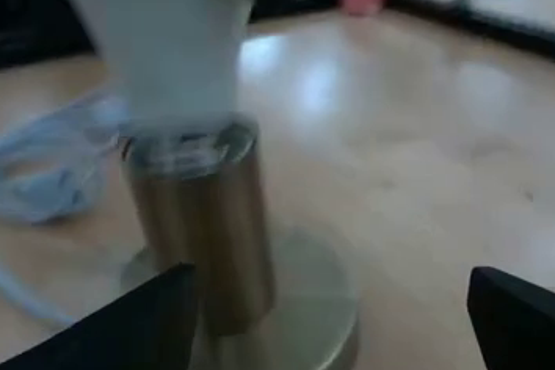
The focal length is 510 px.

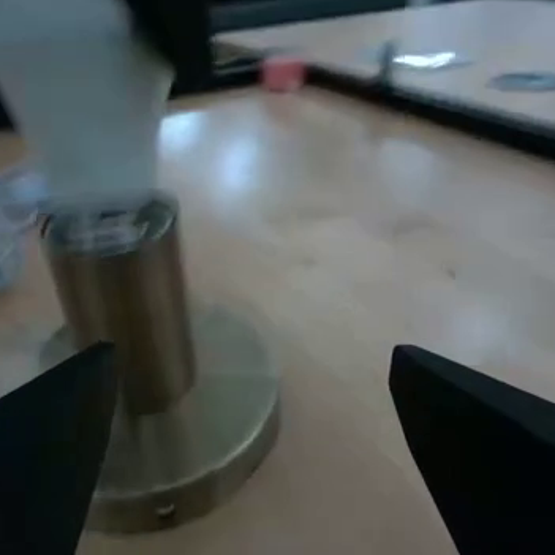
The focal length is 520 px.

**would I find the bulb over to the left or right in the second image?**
left

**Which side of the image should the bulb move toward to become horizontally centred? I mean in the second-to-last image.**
right

